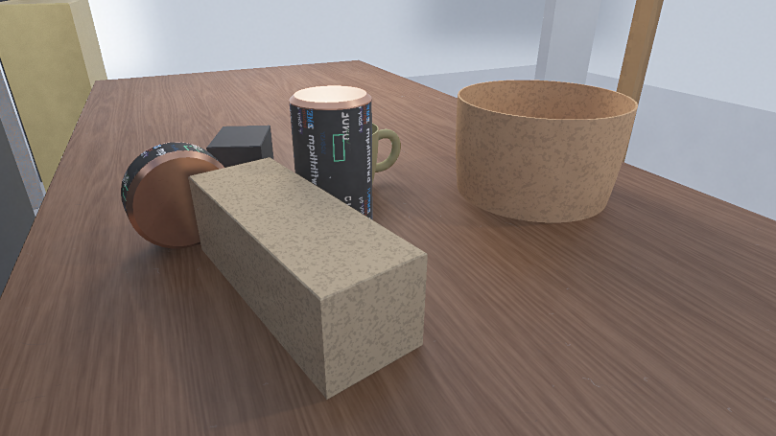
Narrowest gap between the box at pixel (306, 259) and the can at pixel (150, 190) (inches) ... 0.2
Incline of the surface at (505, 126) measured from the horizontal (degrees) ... 89
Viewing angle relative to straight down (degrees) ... 63
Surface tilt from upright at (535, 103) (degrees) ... 2
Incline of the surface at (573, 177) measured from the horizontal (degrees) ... 86
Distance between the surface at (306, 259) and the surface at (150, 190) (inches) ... 6.9
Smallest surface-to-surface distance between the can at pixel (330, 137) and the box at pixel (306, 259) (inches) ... 0.3
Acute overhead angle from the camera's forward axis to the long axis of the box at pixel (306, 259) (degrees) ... 39
